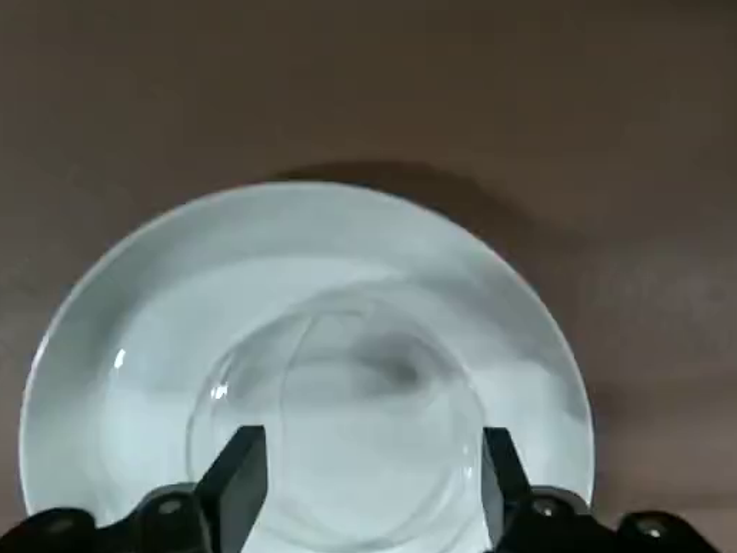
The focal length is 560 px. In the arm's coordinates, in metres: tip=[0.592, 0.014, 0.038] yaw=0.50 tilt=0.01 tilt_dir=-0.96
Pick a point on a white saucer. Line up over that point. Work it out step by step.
White saucer: at (103, 346)
Going straight down, the gripper lands at: (382, 401)
Error right in the picture ≈ -0.093 m
Error up in the picture ≈ 0.021 m
Picture right, in the arm's axes = (cos(yaw), sin(yaw)) = (cos(0.50), sin(0.50)) = (0.878, 0.479)
Picture up, in the arm's axes = (-sin(yaw), cos(yaw)) = (-0.479, 0.878)
Move = error right × picture right + error up × picture up = -0.093 × (0.878, 0.479) + 0.021 × (-0.479, 0.878) = (-0.092, -0.026) m
Goal = tip + move = (0.592, 0.014) + (-0.092, -0.026) = (0.500, -0.012) m
Length of the move = √((-0.092)² + (-0.026)²) = 0.096 m
Lined up already (within 0.02 m)? 0.096 ≥ 0.02, so no
